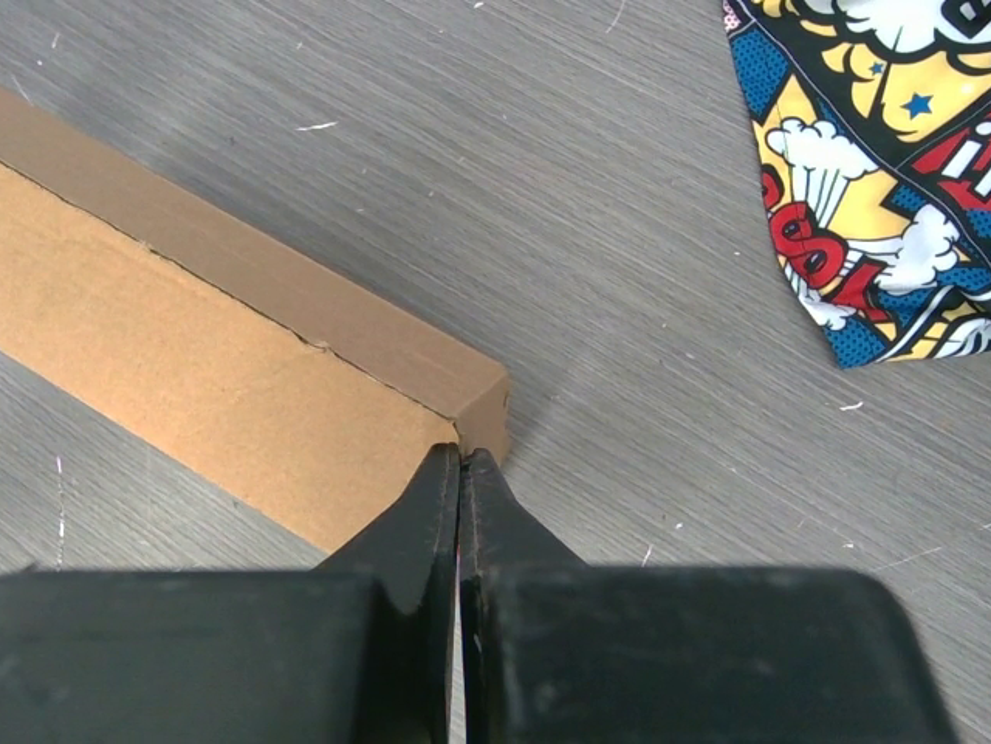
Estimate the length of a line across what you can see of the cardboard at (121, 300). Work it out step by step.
Physical size ≈ 6.9 cm
Edges: (71, 392), (183, 190)
Size in pixels = √((183 - 71)² + (392 - 190)²) = 231 px
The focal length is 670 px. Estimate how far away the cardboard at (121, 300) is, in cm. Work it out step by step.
Distance = focal length · physical size / size in pixels = 670 · 6.9 / 231 = 20.0 cm
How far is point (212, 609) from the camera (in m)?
0.03
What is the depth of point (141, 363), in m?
0.20
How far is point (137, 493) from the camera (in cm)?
37.9
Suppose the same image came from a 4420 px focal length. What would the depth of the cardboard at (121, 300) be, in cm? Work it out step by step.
Distance = focal length · physical size / size in pixels = 4420 · 6.9 / 231 = 132.0 cm
